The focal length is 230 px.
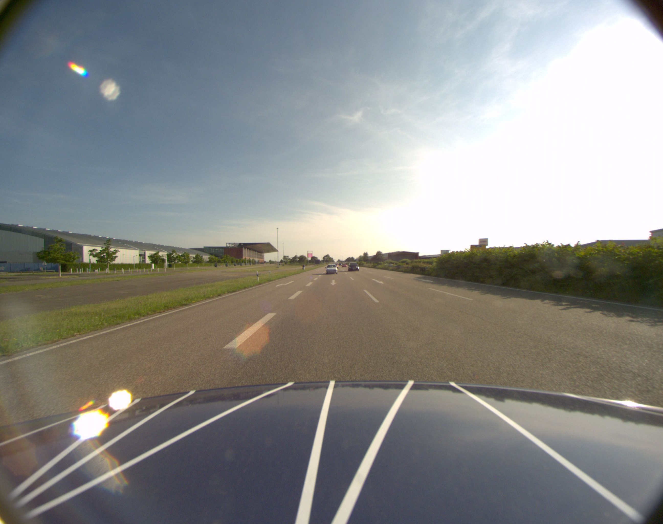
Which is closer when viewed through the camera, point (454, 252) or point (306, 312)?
point (306, 312)

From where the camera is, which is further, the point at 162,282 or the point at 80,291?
the point at 162,282

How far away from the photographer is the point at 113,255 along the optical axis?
149ft

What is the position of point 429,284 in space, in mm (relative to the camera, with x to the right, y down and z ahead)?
(6598, 1348, 15907)

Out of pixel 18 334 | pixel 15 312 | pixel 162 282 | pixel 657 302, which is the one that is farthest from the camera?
pixel 162 282

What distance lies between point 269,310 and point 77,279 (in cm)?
4282

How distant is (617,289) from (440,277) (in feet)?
41.4

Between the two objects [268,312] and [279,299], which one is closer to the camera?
[268,312]

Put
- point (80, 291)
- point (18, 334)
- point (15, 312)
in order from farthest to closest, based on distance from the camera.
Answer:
1. point (80, 291)
2. point (15, 312)
3. point (18, 334)

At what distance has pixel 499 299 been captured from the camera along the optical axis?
9.33 meters

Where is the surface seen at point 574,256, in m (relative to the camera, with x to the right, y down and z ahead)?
(9.94, -0.32, 9.57)

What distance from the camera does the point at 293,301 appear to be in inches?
403

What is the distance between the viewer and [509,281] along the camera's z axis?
1268 cm

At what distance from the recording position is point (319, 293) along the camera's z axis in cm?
1306

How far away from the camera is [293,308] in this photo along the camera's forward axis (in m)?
8.77

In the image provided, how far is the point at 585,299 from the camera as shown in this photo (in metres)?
8.67

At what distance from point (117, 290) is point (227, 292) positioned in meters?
19.0

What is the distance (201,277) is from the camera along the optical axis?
40622 millimetres

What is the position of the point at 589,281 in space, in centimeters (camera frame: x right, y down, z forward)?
(1013, 66, 918)

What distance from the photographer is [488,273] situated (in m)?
14.5

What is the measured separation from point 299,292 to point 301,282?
23.2 ft

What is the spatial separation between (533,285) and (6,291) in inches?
1594

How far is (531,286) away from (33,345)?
16.4 m
